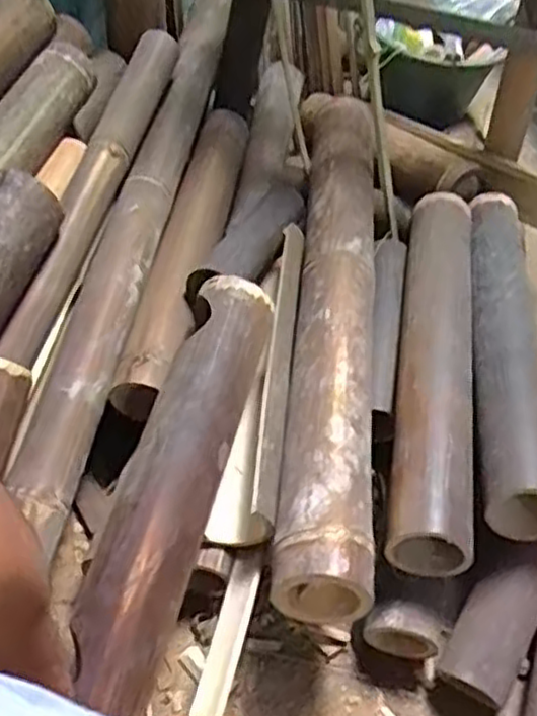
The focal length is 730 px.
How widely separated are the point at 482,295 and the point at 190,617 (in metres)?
0.48

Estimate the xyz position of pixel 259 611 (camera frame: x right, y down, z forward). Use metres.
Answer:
(-0.008, 0.247, 0.709)

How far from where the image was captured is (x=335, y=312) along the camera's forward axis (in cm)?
77.0

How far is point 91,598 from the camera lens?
57.3 cm

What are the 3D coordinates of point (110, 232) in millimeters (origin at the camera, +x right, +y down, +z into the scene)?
(-183, -146, 847)

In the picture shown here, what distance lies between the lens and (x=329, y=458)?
0.64m

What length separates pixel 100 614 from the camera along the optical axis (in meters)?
0.55

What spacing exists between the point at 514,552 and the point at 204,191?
1.781 ft

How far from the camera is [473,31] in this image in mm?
1215

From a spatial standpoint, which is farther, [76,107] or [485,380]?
[76,107]

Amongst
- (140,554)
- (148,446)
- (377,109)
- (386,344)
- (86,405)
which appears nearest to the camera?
(140,554)

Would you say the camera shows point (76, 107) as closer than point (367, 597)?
No

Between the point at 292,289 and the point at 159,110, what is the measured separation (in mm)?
303

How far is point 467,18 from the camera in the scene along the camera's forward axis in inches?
47.54

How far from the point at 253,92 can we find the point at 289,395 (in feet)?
1.88

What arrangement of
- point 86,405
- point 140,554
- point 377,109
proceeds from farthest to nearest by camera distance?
1. point 377,109
2. point 86,405
3. point 140,554

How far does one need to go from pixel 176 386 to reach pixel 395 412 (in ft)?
0.76

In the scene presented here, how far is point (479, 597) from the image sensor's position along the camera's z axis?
2.242 feet

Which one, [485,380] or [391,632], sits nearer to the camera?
[391,632]

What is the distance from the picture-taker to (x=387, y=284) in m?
0.91

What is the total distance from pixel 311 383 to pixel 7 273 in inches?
12.40

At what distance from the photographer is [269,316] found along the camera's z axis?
28.84 inches

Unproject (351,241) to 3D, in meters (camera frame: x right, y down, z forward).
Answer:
(0.095, -0.134, 0.848)
